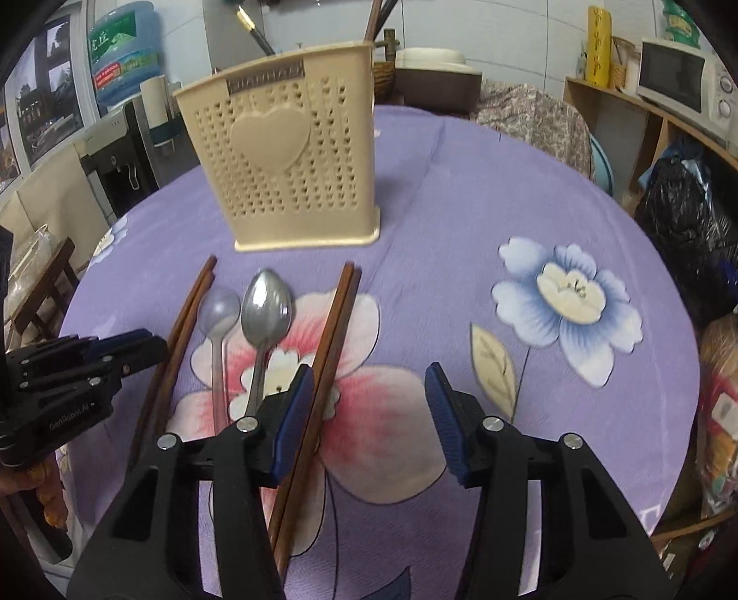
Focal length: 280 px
the surface at (583,135) or the surface at (341,139) farther away: The surface at (583,135).
spatial distance the surface at (389,382) to the surface at (583,135): 0.892 metres.
farther from viewpoint the surface at (389,382) vs the surface at (561,132): The surface at (561,132).
